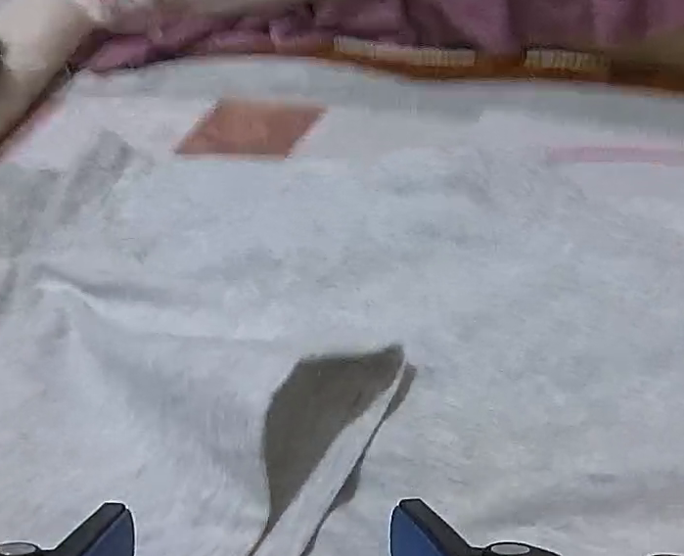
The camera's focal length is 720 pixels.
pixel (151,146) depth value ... 355 millimetres
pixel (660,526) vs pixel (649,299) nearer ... pixel (660,526)
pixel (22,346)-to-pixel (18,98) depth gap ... 158 millimetres
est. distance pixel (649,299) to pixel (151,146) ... 250 millimetres
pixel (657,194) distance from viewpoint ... 236 millimetres
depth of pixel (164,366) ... 241 millimetres
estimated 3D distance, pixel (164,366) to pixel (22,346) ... 77 millimetres
